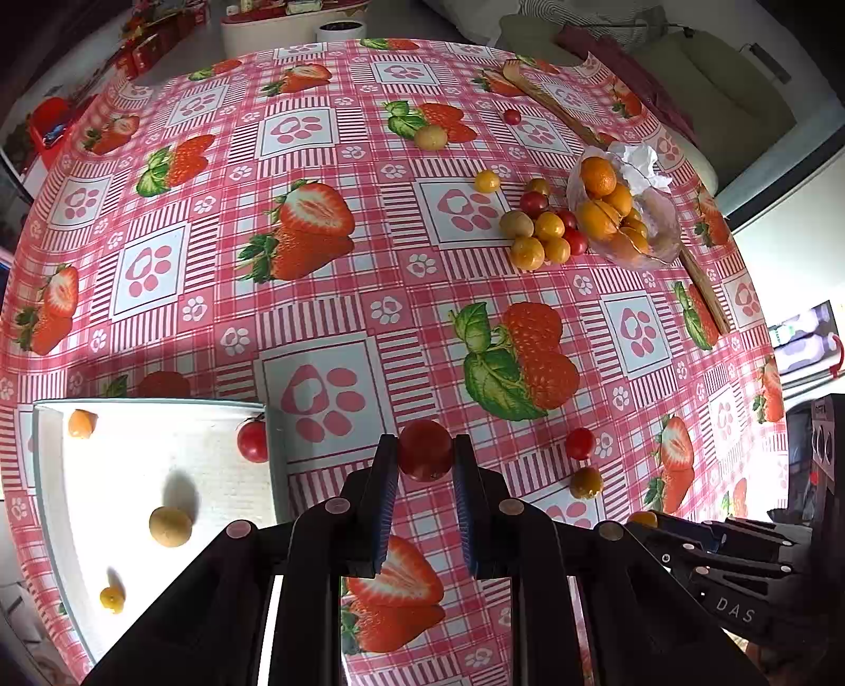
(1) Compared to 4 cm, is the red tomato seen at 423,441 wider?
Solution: no
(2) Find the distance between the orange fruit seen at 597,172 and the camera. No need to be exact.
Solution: 21 cm
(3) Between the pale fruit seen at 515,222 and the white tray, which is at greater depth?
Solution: the pale fruit
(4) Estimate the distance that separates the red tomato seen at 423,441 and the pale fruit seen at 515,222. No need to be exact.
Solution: 18 cm
